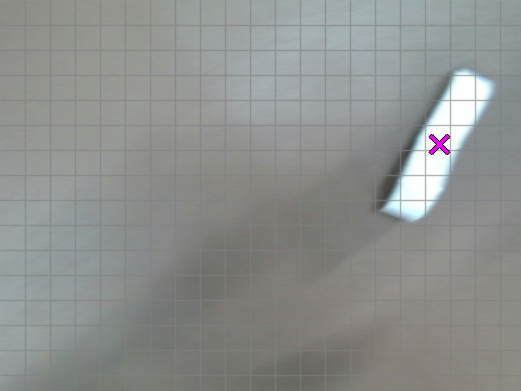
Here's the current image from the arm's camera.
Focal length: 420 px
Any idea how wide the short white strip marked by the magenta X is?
22 mm

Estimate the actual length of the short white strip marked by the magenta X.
75 mm

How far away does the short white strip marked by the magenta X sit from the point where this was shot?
197 mm

